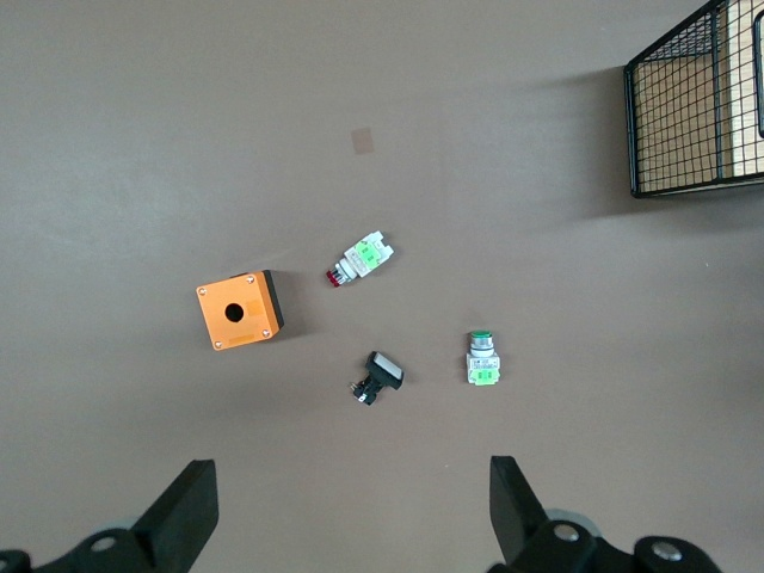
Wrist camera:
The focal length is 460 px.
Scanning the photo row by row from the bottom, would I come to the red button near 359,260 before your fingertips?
No.
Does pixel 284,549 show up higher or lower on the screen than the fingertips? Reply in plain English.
Pixel 284,549 is lower in the photo.
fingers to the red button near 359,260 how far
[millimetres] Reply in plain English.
Roughly 401 millimeters.
